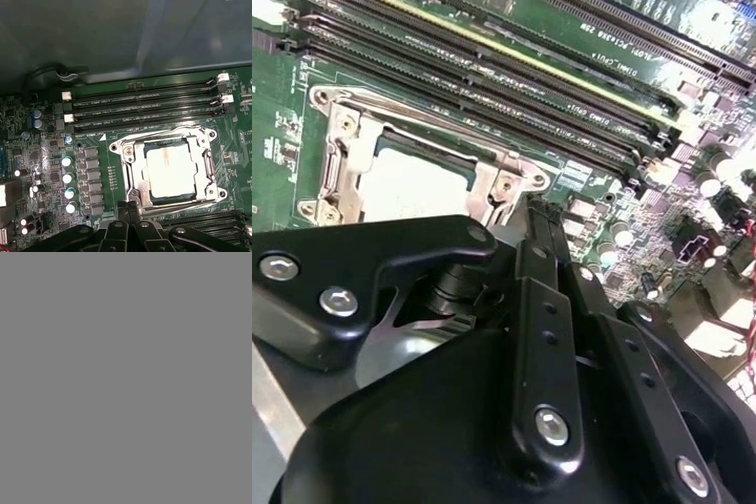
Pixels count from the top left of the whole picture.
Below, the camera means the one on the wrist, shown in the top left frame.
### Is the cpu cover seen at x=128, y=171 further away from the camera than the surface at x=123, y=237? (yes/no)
yes

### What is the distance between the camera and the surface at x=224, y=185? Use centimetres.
19.7 cm

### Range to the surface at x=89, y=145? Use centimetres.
19.3 cm

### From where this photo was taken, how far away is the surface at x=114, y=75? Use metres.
0.197 m

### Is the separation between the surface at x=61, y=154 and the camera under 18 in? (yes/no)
yes

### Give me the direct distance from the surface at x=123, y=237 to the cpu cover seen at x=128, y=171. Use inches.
3.8 in

